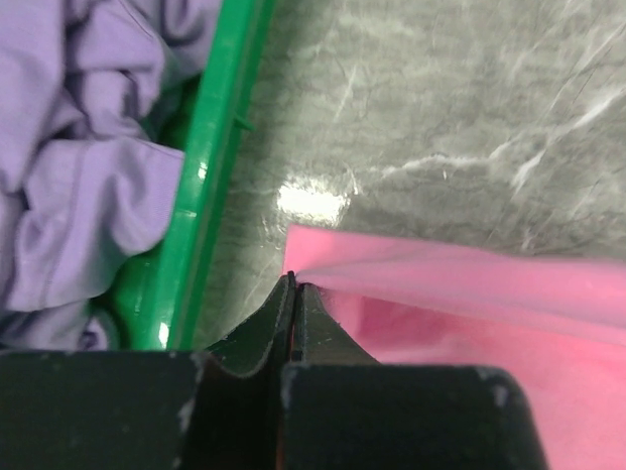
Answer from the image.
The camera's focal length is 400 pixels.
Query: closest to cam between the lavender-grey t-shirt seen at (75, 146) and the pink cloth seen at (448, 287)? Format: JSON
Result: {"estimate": "lavender-grey t-shirt"}
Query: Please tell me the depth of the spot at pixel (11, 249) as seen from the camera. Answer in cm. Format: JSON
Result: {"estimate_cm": 15.5}
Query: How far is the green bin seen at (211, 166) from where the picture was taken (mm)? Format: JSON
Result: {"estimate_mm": 146}
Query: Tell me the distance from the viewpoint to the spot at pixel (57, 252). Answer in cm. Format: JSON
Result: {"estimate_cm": 16.0}
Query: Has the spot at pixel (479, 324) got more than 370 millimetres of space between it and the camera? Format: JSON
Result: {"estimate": false}
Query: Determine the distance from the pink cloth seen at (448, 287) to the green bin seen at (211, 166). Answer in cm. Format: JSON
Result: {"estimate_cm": 11.8}
